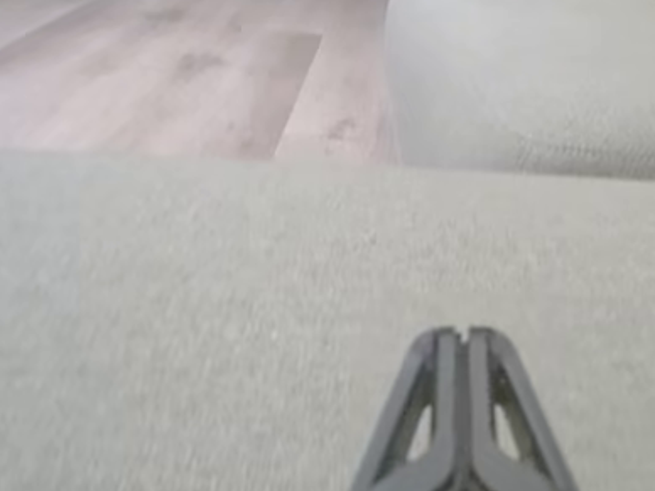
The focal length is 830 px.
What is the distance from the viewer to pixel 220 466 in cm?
23.1

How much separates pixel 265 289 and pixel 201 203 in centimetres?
9.6

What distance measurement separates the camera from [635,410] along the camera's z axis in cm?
24.7

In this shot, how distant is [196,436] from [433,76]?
0.766 m

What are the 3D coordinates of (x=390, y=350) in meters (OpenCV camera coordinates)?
(0.022, 0.035, 0.279)

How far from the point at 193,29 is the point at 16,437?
7.453 feet

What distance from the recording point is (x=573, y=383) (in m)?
0.260

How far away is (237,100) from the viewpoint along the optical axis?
1.837m

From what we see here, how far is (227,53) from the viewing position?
2.179 m

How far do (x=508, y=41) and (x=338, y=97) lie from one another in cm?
102.8

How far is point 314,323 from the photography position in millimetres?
296

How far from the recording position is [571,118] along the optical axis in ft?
2.172

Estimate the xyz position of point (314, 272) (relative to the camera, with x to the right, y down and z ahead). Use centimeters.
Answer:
(-0.4, 1.1, 32.9)

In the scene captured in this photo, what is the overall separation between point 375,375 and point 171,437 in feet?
0.216

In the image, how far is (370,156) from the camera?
1.559m

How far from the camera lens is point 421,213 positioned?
38.9 centimetres

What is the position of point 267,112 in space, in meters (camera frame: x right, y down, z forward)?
(-0.118, -0.275, 1.761)
